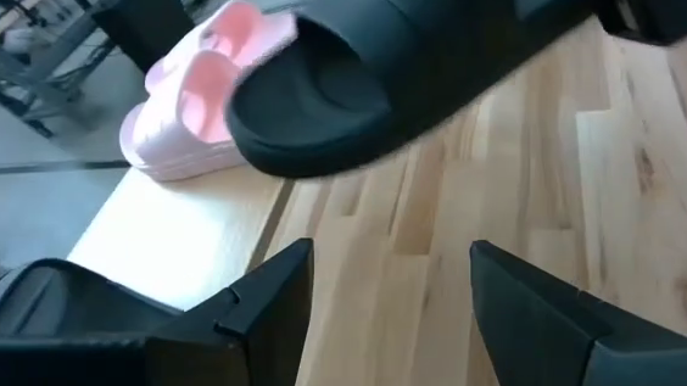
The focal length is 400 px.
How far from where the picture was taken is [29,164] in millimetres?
3130

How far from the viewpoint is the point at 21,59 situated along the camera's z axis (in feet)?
9.167

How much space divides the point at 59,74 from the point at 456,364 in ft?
12.128

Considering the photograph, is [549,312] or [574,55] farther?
[574,55]

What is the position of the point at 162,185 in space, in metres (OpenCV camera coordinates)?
(-0.159, -0.007, 0.354)

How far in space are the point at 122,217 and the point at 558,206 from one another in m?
0.387

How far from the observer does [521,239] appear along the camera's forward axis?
1.131 ft

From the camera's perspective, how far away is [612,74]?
410 mm

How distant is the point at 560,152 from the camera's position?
0.381 metres

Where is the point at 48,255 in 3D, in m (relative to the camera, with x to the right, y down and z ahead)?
(-1.656, 0.348, 2.274)

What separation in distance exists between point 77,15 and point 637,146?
3.836m

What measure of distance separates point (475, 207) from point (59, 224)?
274.3 cm

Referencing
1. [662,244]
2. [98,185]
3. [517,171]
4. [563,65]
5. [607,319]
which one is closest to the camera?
[607,319]

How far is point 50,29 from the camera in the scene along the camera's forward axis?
9.654 ft

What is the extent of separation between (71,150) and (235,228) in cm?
333.9

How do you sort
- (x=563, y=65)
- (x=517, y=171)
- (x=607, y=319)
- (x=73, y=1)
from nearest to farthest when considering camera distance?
(x=607, y=319) < (x=517, y=171) < (x=563, y=65) < (x=73, y=1)

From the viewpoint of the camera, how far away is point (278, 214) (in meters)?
0.286

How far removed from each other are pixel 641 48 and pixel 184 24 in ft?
11.377

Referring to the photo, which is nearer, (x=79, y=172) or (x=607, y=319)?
(x=607, y=319)

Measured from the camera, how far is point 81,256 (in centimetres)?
33.9

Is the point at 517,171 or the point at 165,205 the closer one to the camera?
the point at 165,205

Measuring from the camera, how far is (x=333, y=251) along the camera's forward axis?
423mm

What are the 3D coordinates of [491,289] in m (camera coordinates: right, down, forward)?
(0.034, 0.022, 0.088)
